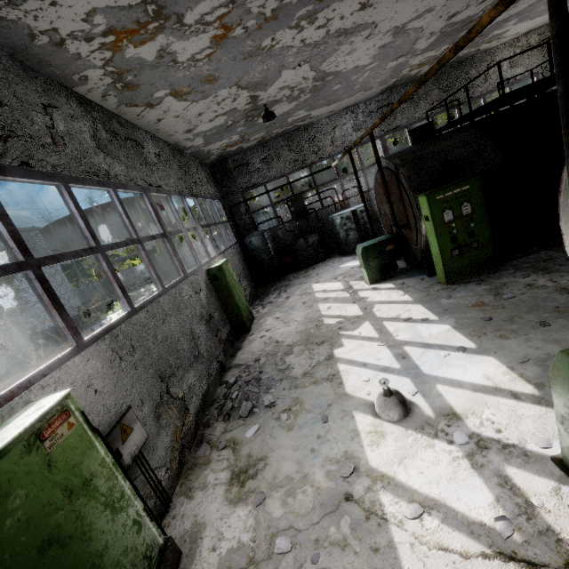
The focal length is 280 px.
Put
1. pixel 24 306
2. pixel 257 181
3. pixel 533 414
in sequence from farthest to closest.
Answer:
pixel 24 306, pixel 257 181, pixel 533 414

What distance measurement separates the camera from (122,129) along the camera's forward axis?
6.94 m

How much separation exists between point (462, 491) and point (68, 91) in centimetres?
868

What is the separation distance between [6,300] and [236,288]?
28.4m

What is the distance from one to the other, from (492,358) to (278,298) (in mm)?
8286

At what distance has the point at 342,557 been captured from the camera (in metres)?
2.84

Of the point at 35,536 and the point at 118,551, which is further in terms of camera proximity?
the point at 118,551

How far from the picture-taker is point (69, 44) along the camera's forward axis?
14.8 ft

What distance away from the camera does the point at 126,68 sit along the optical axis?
18.1ft

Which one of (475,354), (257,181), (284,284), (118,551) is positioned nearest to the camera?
(118,551)

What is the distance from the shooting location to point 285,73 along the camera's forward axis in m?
8.25

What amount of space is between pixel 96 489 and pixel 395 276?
9.10 meters

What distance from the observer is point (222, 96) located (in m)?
8.16

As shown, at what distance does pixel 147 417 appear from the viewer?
4391mm

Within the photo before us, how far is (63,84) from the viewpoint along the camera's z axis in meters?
5.28

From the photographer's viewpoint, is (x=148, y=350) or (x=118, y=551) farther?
(x=148, y=350)

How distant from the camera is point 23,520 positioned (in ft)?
7.02

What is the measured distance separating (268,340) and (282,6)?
762cm

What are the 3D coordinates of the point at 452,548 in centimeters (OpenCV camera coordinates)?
(154, 242, 261)

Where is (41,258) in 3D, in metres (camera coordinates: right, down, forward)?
(-3.11, -0.34, 3.64)

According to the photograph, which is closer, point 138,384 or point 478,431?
point 478,431

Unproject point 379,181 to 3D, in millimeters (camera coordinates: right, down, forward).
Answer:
(3214, -3485, 9656)

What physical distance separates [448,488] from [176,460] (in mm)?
3961
